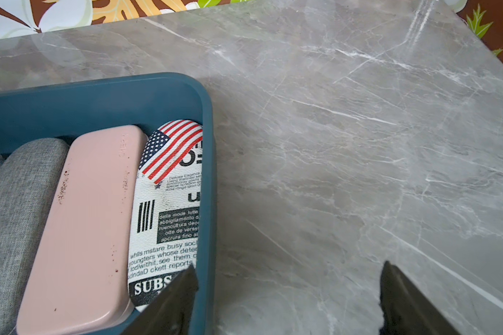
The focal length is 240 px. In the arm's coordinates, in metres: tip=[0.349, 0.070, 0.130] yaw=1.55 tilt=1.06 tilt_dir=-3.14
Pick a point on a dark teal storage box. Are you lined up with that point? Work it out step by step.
Dark teal storage box: at (33, 116)
Where the gripper would land if lowered vertically: (291, 302)
Offset right in the picture: about -0.250 m
Offset up in the picture: about 0.143 m
Picture right, in the arm's axes = (cos(yaw), sin(yaw)) = (cos(1.55), sin(1.55)) = (0.021, 1.000)
Picture up, in the arm's axes = (-sin(yaw), cos(yaw)) = (-1.000, 0.021)
Move = offset right * picture right + offset up * picture up = -0.250 * (0.021, 1.000) + 0.143 * (-1.000, 0.021) = (-0.148, -0.247) m
Goal = tip + move = (0.349, 0.070) + (-0.148, -0.247) = (0.201, -0.177) m
Length of the move = sqrt((-0.148)^2 + (-0.247)^2) = 0.288 m
Lined up (within 0.02 m)? 0.288 >= 0.02, so no
